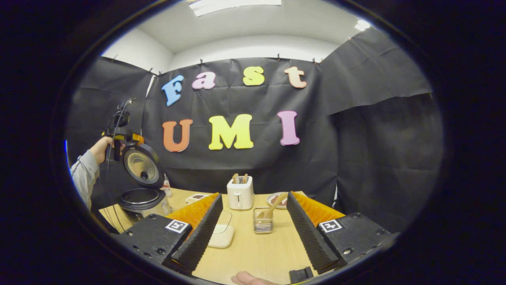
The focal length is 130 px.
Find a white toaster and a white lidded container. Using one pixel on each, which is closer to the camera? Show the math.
White toaster: pixel (240, 194), depth ≈ 59.8 cm
White lidded container: pixel (221, 234), depth ≈ 35.6 cm
Depths: 35.6 < 59.8
Answer: white lidded container
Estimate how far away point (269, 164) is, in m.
0.98
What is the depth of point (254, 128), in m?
1.01
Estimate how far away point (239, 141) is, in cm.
100.1
